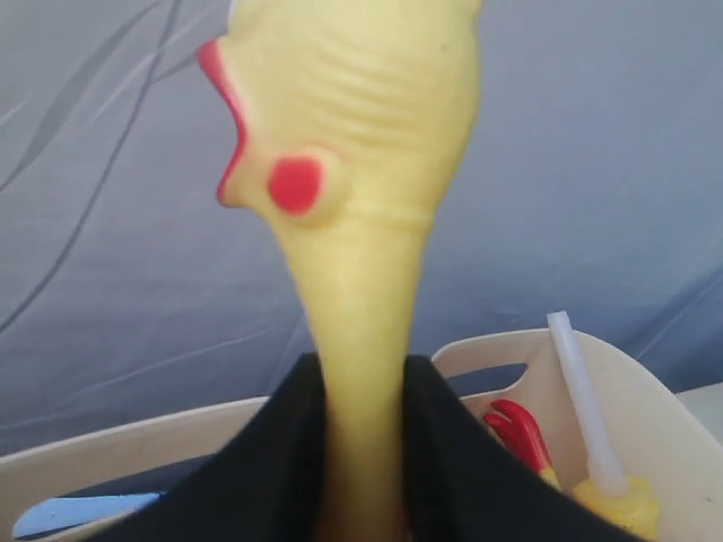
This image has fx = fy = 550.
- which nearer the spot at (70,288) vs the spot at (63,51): The spot at (63,51)
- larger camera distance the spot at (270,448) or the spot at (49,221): The spot at (49,221)
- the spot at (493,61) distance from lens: 35 centimeters
